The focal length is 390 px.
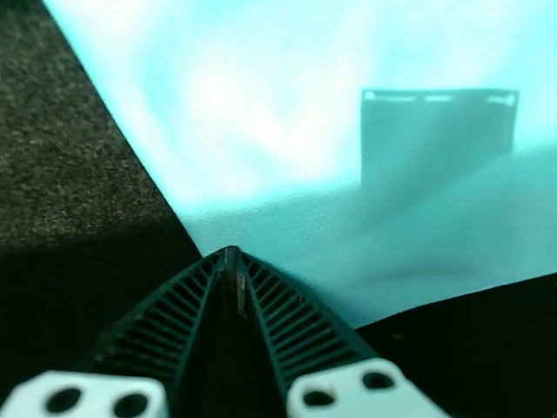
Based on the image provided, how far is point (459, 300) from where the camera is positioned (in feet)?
0.464

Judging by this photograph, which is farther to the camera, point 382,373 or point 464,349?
point 464,349

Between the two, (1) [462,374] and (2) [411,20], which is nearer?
(2) [411,20]

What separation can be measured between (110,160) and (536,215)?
0.443ft

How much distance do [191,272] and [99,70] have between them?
6.3 cm

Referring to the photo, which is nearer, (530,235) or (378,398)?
(378,398)

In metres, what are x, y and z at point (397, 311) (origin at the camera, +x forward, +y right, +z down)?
(0.142, 0.046, 0.039)

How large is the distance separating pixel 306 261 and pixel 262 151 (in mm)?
40

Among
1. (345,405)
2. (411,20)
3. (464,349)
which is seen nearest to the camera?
(345,405)

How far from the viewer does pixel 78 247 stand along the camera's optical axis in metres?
0.136

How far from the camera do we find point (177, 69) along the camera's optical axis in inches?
4.31

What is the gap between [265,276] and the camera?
0.119 metres

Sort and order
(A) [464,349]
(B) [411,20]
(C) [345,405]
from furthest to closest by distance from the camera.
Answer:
(A) [464,349], (B) [411,20], (C) [345,405]

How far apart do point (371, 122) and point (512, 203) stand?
53 millimetres

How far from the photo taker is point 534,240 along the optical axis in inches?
5.08

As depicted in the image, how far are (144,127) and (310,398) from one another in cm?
8.4

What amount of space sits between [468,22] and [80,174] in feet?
0.396

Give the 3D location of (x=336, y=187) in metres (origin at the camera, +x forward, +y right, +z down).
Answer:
(0.124, 0.021, -0.005)

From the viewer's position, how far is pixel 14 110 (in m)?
0.116

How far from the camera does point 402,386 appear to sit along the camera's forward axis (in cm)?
7.6

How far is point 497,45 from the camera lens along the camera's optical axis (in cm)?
10.9

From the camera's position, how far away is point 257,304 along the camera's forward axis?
104 mm

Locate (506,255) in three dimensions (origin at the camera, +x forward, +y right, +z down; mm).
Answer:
(132, 79, 17)
